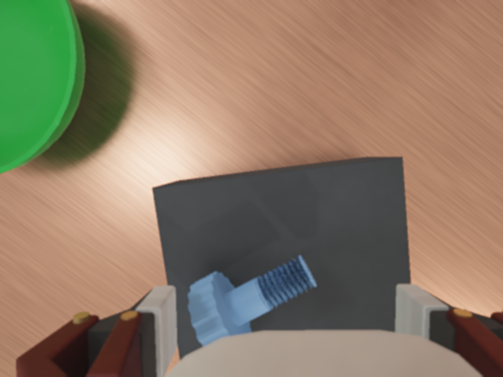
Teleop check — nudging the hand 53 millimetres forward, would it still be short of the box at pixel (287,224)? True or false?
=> false
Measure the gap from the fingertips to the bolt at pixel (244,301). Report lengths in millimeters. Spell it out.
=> twenty millimetres
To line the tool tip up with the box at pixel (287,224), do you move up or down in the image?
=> up
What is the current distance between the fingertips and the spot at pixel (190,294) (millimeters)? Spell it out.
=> forty-three millimetres
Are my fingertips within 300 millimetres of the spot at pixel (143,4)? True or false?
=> true
